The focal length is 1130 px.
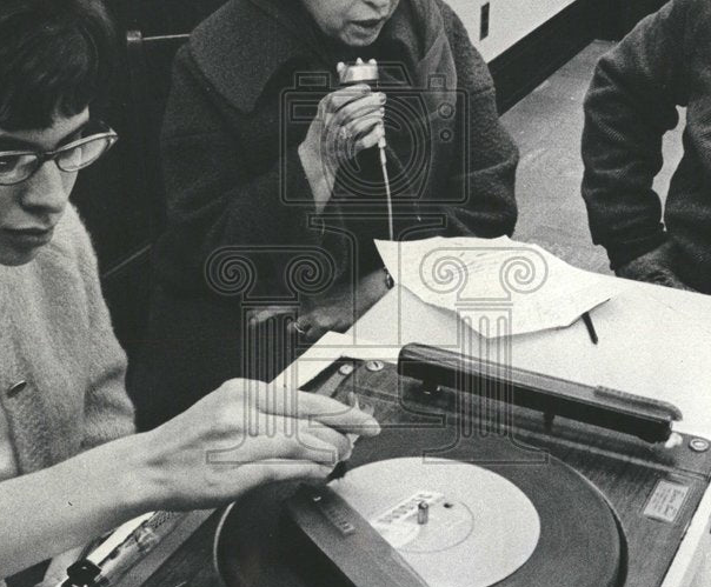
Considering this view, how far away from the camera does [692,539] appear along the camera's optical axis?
91cm

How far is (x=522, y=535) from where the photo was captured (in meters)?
0.92

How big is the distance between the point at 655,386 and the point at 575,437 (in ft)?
0.67

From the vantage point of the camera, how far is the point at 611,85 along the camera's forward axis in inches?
45.6

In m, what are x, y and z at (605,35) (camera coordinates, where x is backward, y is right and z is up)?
(-1.15, 0.26, 0.26)

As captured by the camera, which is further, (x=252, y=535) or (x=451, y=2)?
(x=451, y=2)

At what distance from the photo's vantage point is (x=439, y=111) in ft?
3.71

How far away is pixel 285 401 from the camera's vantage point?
0.98 meters

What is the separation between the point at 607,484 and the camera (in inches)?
38.2

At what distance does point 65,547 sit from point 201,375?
0.22 m

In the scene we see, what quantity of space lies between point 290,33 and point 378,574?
0.52 m

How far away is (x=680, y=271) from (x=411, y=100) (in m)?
0.34

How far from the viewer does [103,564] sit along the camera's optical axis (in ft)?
2.96

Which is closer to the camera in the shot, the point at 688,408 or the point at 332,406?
the point at 332,406

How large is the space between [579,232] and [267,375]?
1.19ft

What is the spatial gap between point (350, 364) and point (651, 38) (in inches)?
17.8

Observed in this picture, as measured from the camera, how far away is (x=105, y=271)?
42.3 inches

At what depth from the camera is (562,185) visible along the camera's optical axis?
117 cm

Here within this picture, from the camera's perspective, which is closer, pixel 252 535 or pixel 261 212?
pixel 252 535

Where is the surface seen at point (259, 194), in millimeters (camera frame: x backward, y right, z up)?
(-1102, -94, 97)

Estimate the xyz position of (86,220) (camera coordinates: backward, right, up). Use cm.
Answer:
(-105, -25, 7)
